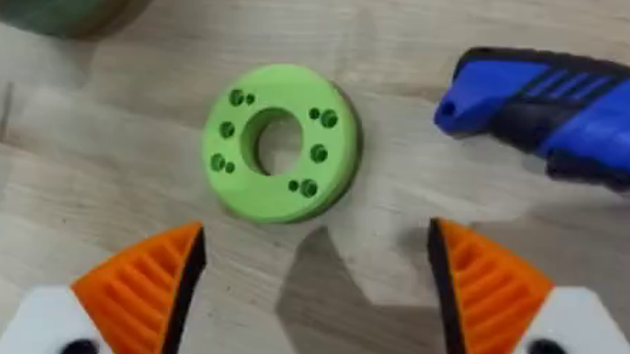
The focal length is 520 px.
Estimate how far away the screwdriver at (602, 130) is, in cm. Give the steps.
Physical span ≈ 5.2 cm
Endpoints: (588, 183), (621, 64)
Span in the image = √((621 − 588)² + (183 − 64)²) = 123 px
Depth = focal length × physical span / span in the image = 520 × 5.2 / 123 = 22.0 cm
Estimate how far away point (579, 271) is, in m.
0.25
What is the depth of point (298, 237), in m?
0.30
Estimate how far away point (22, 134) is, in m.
0.38
